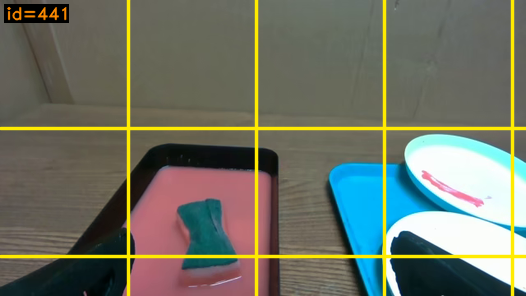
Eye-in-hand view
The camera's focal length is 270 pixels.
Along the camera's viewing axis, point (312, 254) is 28.7 cm out.
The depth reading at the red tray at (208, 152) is 39.9 cm.
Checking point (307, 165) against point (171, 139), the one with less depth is point (307, 165).
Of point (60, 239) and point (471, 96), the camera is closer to point (60, 239).
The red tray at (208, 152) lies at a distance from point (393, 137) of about 36.6 cm.
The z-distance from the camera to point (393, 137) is 53.0 cm.
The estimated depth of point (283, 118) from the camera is 59.3 cm.
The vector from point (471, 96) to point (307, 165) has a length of 42.9 cm.
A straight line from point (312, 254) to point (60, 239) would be 28.0 cm long.
